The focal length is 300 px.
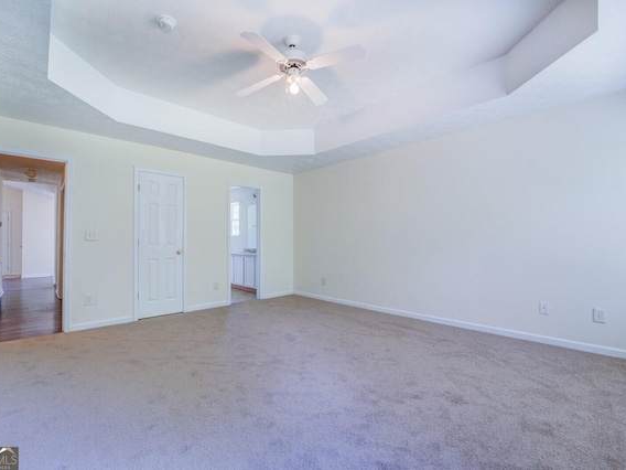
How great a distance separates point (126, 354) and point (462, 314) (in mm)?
3843

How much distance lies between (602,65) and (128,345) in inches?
195

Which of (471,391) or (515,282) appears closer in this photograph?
(471,391)

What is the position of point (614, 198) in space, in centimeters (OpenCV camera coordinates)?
(287, -35, 301)

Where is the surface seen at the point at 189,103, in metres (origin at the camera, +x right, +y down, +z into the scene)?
(-1.57, -1.66, 3.77)

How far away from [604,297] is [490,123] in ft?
7.02

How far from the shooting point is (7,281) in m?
7.70

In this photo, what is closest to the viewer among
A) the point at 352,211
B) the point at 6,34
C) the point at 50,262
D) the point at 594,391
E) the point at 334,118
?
the point at 6,34

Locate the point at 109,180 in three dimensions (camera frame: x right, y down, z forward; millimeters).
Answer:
(-2678, -717, 3897)

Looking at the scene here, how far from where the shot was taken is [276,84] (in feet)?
11.0

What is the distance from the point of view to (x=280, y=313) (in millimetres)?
4547

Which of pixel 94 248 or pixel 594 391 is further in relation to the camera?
pixel 94 248

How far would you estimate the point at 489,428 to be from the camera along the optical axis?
184 centimetres

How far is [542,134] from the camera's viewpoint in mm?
3359

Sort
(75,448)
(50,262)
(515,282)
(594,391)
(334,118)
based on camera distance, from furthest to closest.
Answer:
(50,262) → (334,118) → (515,282) → (594,391) → (75,448)

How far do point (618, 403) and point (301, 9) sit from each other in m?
3.54

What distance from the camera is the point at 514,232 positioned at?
3.56 meters

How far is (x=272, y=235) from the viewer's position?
588 cm

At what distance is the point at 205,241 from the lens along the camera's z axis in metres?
4.86

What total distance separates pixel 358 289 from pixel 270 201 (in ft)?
7.69

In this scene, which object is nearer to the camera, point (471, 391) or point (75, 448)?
point (75, 448)

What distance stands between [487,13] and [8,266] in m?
12.1

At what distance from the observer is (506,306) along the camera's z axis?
3599mm
